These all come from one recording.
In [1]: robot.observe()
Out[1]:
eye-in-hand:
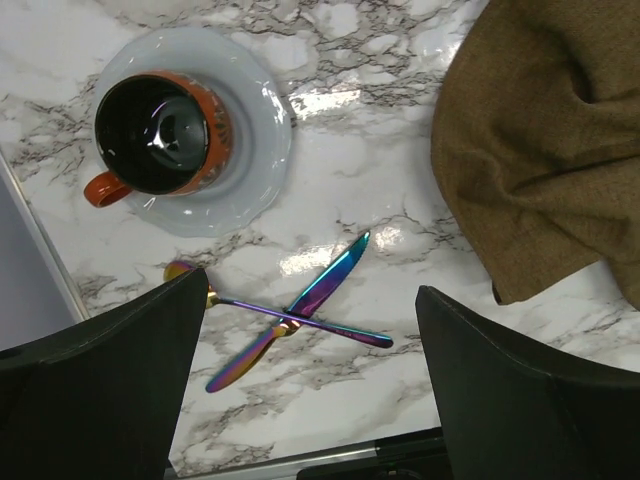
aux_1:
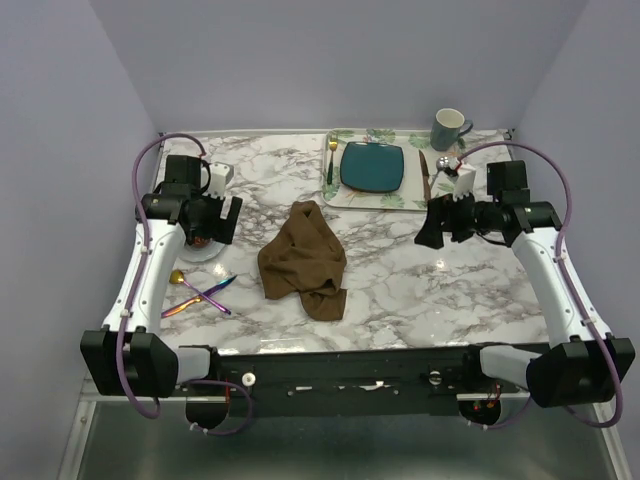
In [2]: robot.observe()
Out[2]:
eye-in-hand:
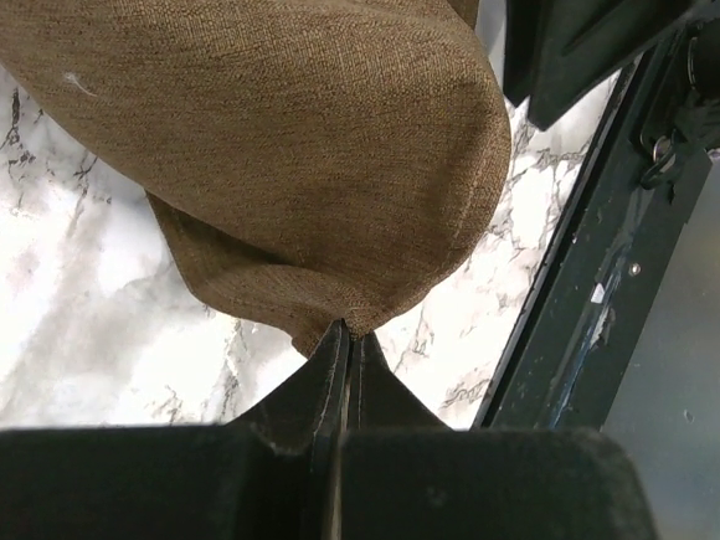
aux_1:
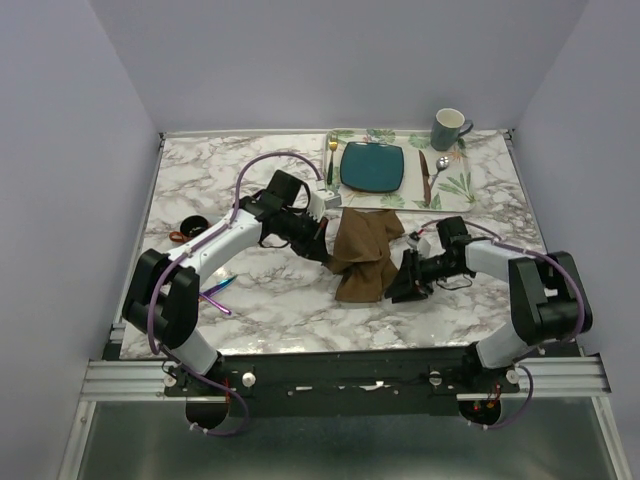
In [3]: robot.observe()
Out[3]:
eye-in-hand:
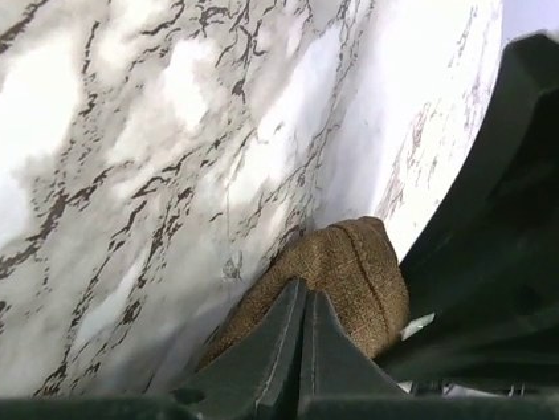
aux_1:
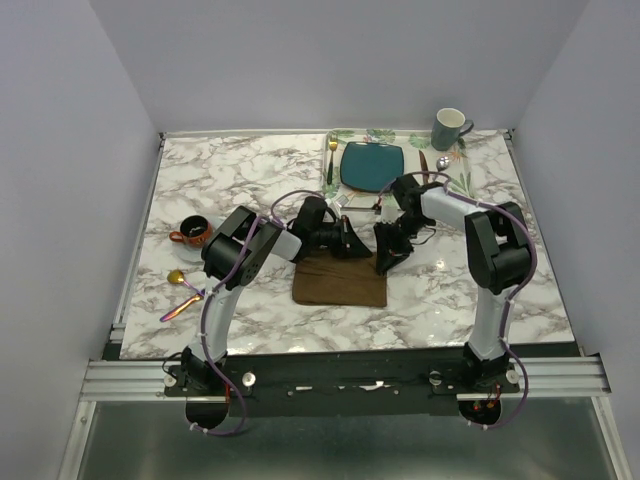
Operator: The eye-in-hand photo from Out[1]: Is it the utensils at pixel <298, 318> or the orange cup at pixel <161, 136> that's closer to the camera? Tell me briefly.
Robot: Closer: the orange cup
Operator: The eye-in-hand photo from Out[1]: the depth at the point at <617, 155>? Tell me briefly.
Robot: Roughly 24.9 centimetres.
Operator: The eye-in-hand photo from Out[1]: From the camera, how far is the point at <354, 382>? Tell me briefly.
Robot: Looks like 36.2 centimetres.
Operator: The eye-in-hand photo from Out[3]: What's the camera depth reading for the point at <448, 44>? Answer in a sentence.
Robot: It's roughly 31.2 centimetres from the lens.
